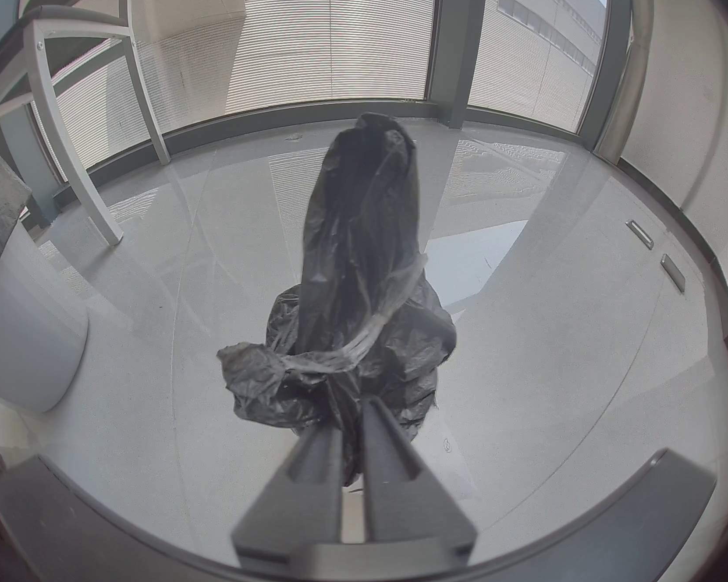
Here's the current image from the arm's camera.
<question>Find which of point (432, 417) and point (181, 326) lies farther from the camera.
(a) point (432, 417) (b) point (181, 326)</question>
<answer>b</answer>
<question>Find which of point (215, 219) and point (237, 472) lies farther from the camera.
(a) point (237, 472) (b) point (215, 219)</question>
<answer>b</answer>
<question>Find which of point (248, 155) and point (289, 264) lies farther from the camera.
(a) point (289, 264) (b) point (248, 155)</question>
<answer>b</answer>
